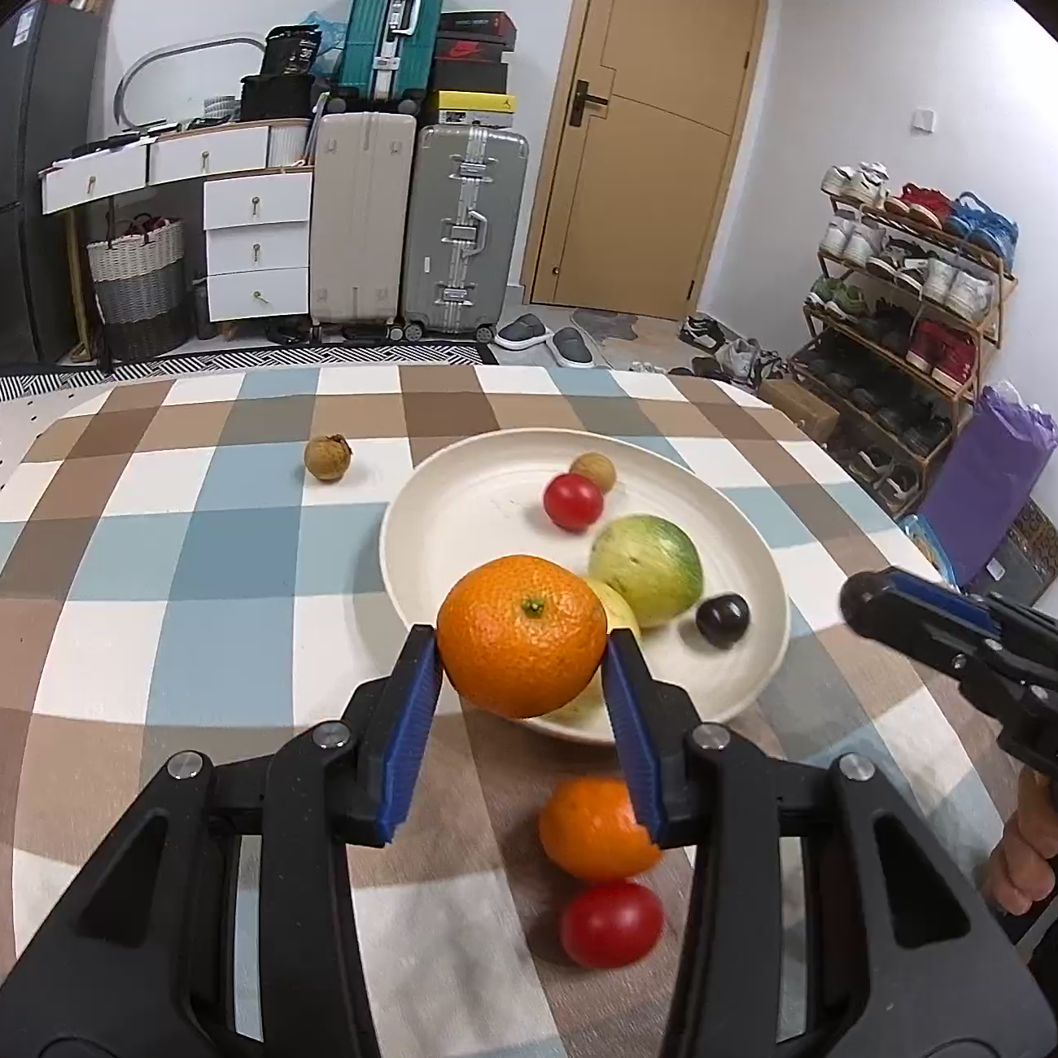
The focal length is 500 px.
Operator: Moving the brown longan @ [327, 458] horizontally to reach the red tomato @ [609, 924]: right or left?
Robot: right
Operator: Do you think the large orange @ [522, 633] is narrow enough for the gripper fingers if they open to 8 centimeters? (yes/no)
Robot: Yes
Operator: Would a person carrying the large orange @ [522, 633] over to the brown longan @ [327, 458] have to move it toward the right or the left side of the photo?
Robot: left
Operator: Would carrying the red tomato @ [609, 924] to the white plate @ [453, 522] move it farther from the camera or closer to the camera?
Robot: farther
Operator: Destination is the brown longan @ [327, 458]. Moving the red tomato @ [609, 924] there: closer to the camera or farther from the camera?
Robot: farther
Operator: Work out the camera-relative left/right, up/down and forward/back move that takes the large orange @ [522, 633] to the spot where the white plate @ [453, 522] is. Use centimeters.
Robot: left by 3.5, up by 2.1 and forward by 15.1
